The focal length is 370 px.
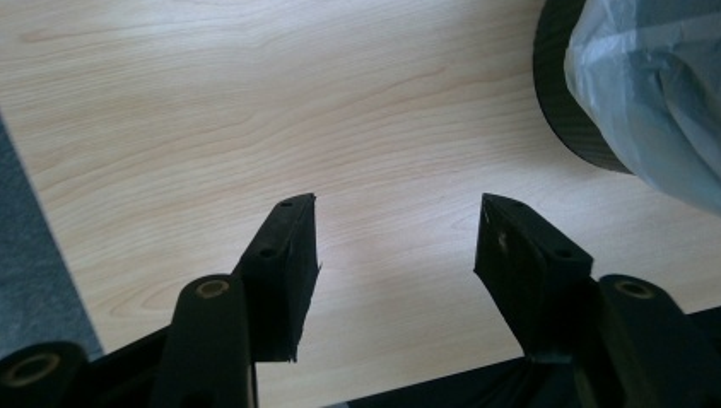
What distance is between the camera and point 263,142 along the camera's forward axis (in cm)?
29.9

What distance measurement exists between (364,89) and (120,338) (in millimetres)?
302

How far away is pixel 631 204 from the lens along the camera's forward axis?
32.3 centimetres

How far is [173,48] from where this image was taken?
11.12 inches

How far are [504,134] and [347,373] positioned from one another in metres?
0.254

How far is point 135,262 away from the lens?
312mm

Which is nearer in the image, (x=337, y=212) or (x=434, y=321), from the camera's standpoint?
(x=337, y=212)

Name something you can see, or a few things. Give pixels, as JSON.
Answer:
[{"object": "bin", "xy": [566, 93]}]

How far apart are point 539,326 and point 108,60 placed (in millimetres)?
337

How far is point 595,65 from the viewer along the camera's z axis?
186mm

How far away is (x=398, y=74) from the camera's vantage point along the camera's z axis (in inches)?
11.56

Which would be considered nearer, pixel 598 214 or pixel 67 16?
pixel 67 16

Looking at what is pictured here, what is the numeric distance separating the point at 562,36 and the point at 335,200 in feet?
0.668

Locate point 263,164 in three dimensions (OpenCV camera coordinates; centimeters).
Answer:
(-7.9, -3.2, 30.2)

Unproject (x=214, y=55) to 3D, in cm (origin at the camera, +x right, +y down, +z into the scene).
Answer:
(-11.3, -11.5, 28.5)

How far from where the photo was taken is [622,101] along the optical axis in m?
0.185

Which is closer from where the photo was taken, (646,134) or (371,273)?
(646,134)

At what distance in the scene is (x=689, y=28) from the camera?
15.1 centimetres
